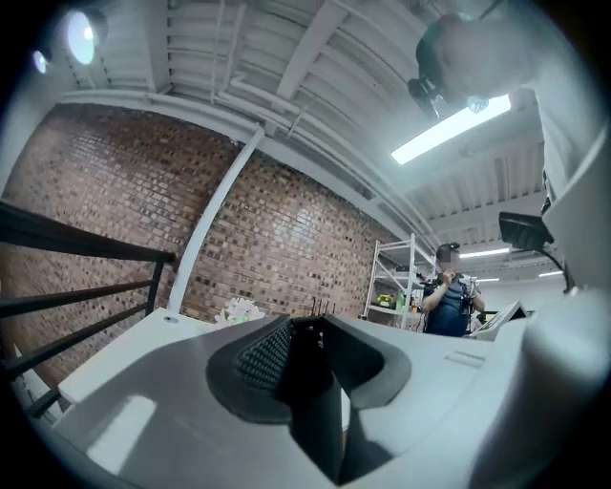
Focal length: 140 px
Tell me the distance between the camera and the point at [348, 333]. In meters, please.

0.07 metres.

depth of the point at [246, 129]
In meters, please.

1.38 metres.

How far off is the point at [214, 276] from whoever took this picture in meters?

1.13 metres.

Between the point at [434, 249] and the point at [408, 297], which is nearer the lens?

The point at [408, 297].

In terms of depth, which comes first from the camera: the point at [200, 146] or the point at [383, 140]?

The point at [200, 146].

